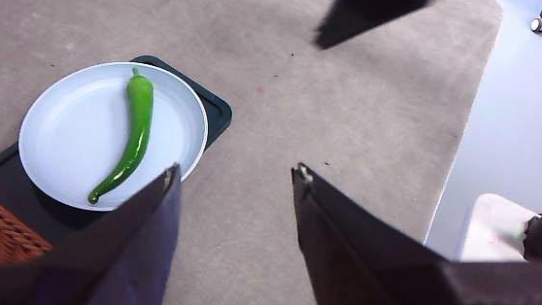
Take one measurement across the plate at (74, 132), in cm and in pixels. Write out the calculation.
Physical size ~ 20.4 cm
Opposite edges: (24, 169), (197, 97)
Size in pixels = sqrt((197 - 24)**2 + (169 - 97)**2) = 187 px
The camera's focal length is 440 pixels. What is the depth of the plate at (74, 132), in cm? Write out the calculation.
Distance = focal length * physical size / size in pixels = 440 * 20.4 / 187 = 48.0 cm
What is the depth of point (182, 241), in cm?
44.4
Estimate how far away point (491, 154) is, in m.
1.522
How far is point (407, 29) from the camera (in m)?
0.709
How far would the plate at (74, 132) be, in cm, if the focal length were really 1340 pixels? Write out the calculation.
Distance = focal length * physical size / size in pixels = 1340 * 20.4 / 187 = 146.2 cm
